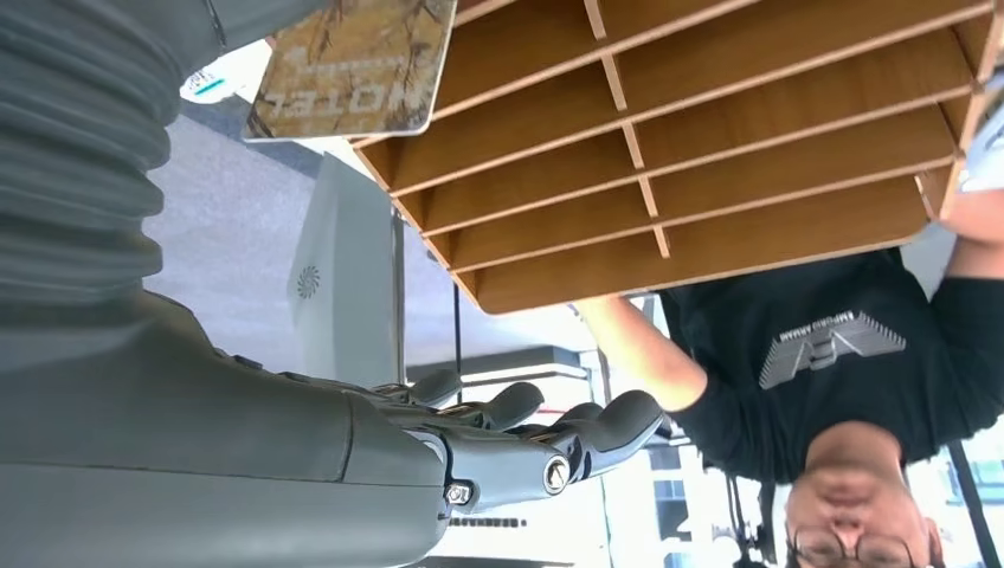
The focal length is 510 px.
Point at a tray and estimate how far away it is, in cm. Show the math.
Location: (712, 143)
Endpoints: (360, 157), (963, 157)
Size in the image = 963 − 360 = 603 px
Real size ≈ 20.8 cm
Depth = focal length × real size ÷ size in the image = 510 × 20.8 ÷ 603 = 17.6 cm
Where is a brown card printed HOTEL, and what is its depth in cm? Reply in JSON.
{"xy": [354, 58], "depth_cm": 13.3}
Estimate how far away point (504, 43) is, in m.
0.169
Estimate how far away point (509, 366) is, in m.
5.517
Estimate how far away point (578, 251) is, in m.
0.242
